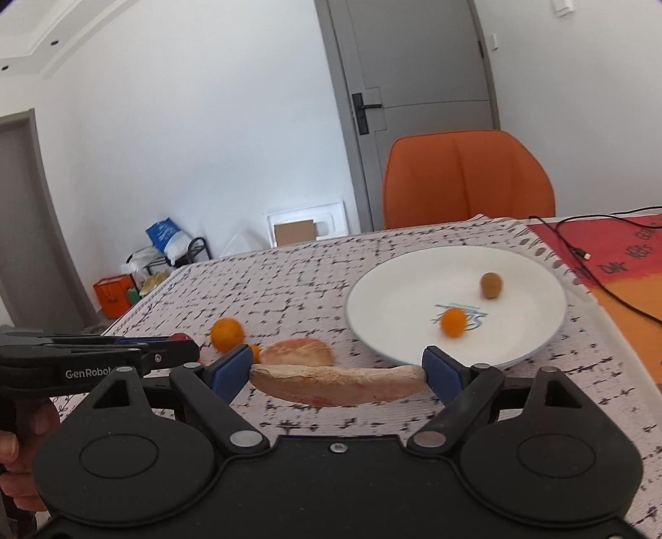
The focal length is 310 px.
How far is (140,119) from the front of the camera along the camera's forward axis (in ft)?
5.421

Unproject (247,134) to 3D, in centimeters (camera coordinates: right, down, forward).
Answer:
(-49.1, -78.6, 165.9)

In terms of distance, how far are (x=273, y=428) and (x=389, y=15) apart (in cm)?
186.0

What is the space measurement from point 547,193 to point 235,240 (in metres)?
1.572

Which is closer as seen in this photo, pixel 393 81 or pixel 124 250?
pixel 393 81

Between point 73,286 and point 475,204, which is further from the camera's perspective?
point 73,286

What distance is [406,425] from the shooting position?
7.63 inches

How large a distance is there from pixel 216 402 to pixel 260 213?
1.860 metres

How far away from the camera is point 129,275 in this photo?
1.929 meters

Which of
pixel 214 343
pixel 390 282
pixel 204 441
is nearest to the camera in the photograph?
pixel 204 441

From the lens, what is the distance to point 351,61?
1.407 m

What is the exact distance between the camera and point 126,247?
2068 mm

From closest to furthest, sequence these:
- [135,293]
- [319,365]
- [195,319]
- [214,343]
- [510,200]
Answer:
[319,365] → [214,343] → [195,319] → [510,200] → [135,293]

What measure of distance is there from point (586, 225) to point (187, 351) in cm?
61.5

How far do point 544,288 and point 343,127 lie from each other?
60.86 inches

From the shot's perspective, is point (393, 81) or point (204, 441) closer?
point (204, 441)

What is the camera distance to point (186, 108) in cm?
161.3

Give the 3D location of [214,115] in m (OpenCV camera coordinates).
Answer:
(-0.703, -0.920, 1.624)

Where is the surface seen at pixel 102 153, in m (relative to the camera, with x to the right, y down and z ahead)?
(-1.715, -0.872, 1.759)

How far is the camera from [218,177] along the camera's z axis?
1.788 m

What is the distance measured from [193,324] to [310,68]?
1590mm

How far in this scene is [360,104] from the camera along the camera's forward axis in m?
1.507

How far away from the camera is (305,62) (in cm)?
144.2
